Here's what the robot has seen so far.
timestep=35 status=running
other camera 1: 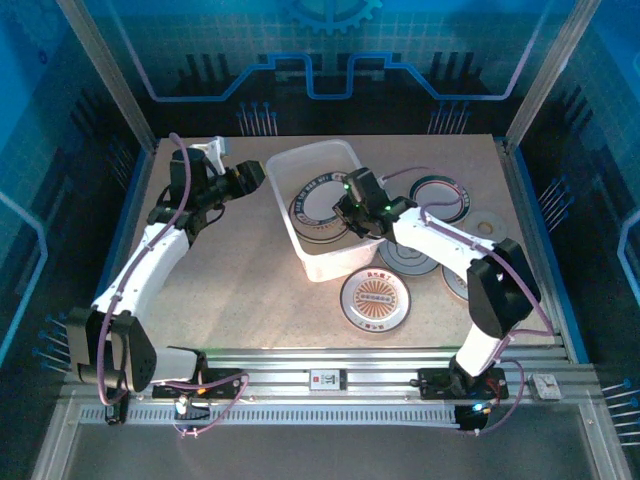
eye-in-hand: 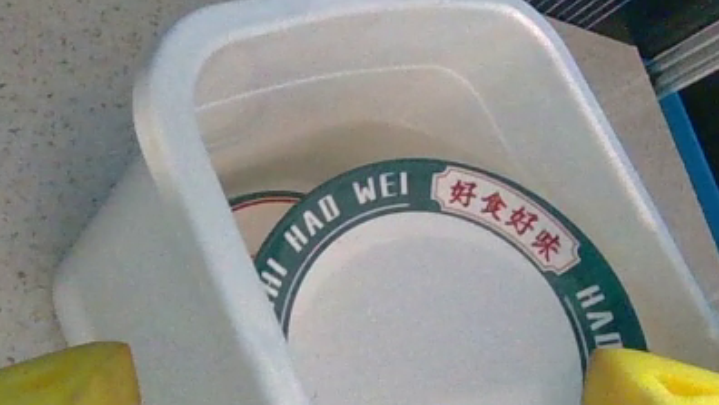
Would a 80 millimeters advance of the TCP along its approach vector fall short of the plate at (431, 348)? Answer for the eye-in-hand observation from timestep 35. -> yes
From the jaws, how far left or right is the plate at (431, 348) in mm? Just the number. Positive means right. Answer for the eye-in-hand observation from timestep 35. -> 31
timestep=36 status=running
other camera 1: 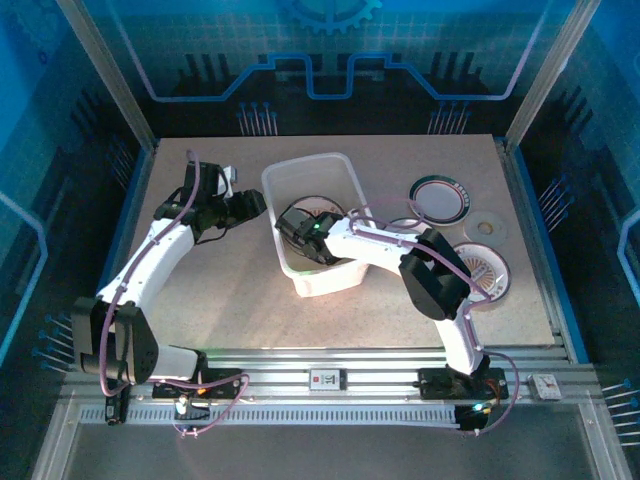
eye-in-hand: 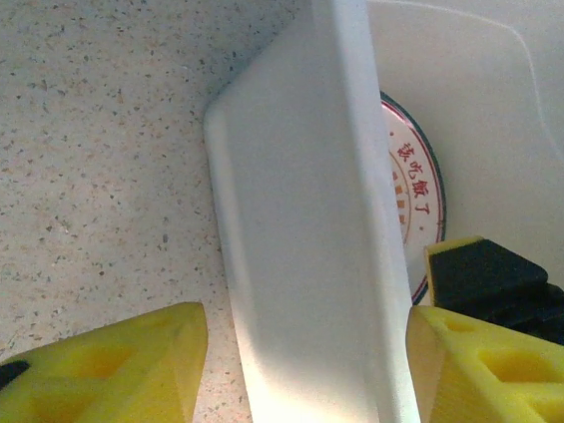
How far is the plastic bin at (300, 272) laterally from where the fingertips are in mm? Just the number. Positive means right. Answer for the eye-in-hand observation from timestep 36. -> -2
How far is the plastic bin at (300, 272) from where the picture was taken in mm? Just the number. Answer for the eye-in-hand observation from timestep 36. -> 172
